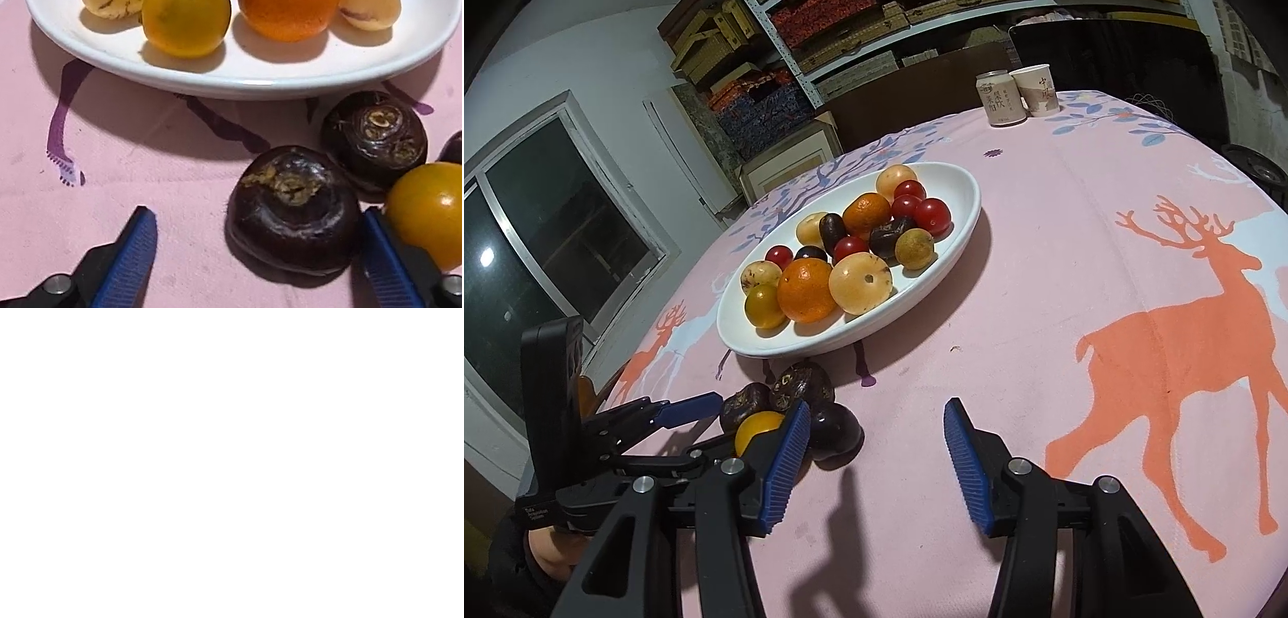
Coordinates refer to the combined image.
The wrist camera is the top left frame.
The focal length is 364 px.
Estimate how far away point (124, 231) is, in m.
0.100
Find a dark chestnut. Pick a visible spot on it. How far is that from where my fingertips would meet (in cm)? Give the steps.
Where the fingertips would meet: at (255, 217), depth ≈ 13.1 cm
Dark chestnut: at (294, 209), depth ≈ 11.0 cm
Forward = object depth - fingertip depth = 11.0 - 13.1 = -2.1 cm
Right of the fingertips ≈ 1.2 cm
Down from the fingertips ≈ -0.8 cm
Distance = √(forward² + right² + down²) = √((-2.1)² + 1.2² + (-0.8)²) = 2.5 cm
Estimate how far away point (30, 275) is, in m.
0.105
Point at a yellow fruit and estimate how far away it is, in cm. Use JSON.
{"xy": [437, 215], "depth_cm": 9.6}
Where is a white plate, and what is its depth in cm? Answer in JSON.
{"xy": [415, 17], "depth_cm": 18.3}
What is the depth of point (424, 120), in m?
0.161
